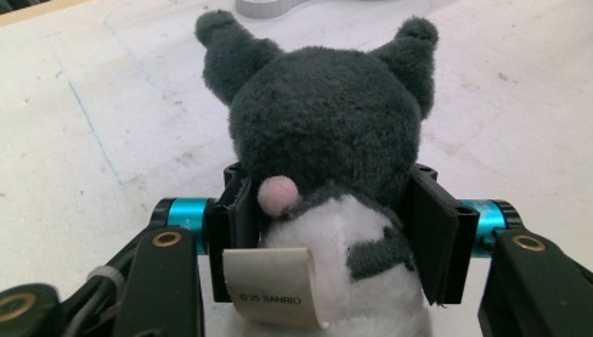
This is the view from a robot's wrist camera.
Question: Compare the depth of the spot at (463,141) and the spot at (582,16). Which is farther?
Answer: The spot at (582,16), it's more distant.

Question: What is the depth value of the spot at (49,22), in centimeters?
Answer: Estimated at 30.7 centimeters.

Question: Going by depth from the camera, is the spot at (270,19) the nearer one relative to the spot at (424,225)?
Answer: no

